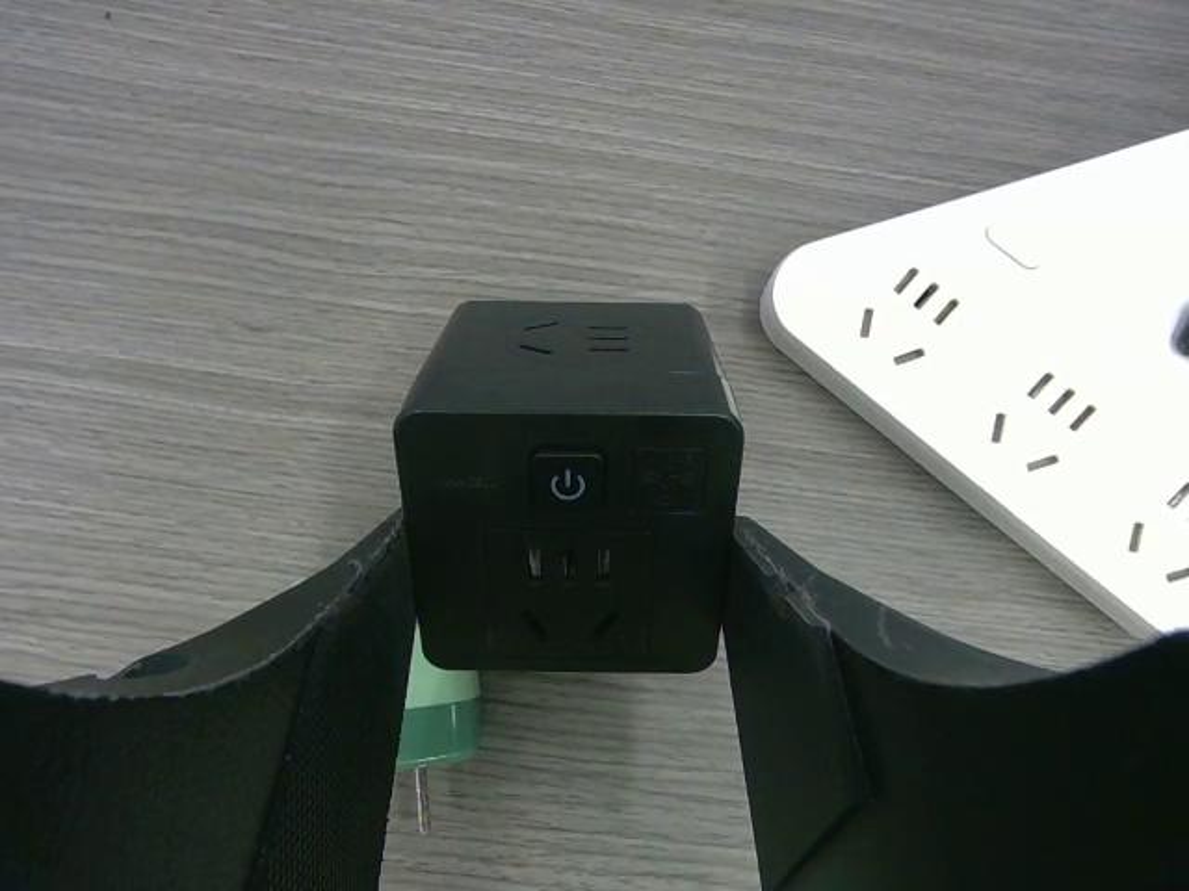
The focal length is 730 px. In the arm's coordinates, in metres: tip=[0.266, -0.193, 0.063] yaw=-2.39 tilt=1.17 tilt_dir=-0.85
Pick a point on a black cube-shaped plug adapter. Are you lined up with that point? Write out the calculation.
Black cube-shaped plug adapter: pixel (567, 435)
Going straight down, the gripper lands at: (579, 538)
Offset right in the picture ≈ -0.004 m
Offset up in the picture ≈ 0.010 m
Picture right, in the arm's axes = (cos(yaw), sin(yaw)) = (cos(-2.39), sin(-2.39)) = (-0.731, -0.683)
Picture up, in the arm's axes = (-sin(yaw), cos(yaw)) = (0.683, -0.731)
Move = offset right × picture right + offset up × picture up = -0.004 × (-0.731, -0.683) + 0.010 × (0.683, -0.731) = (0.010, -0.005) m
Goal = tip + move = (0.266, -0.193) + (0.010, -0.005) = (0.276, -0.198) m
Distance to move = √(0.010² + (-0.005)²) = 0.011 m
Lined up (within 0.02 m)? 0.011 < 0.02, so yes
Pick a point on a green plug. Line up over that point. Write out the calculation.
Green plug: pixel (443, 724)
Going straight down, the gripper lands at: (579, 538)
Offset right in the picture ≈ -0.028 m
Offset up in the picture ≈ -0.037 m
Picture right, in the arm's axes = (cos(yaw), sin(yaw)) = (cos(-2.39), sin(-2.39)) = (-0.731, -0.683)
Picture up, in the arm's axes = (-sin(yaw), cos(yaw)) = (0.683, -0.731)
Move = offset right × picture right + offset up × picture up = -0.028 × (-0.731, -0.683) + (-0.037) × (0.683, -0.731) = (-0.005, 0.046) m
Goal = tip + move = (0.266, -0.193) + (-0.005, 0.046) = (0.261, -0.147) m
Distance to move = √((-0.005)² + 0.046²) = 0.046 m
Lined up already (within 0.02 m)? 0.046 ≥ 0.02, so no
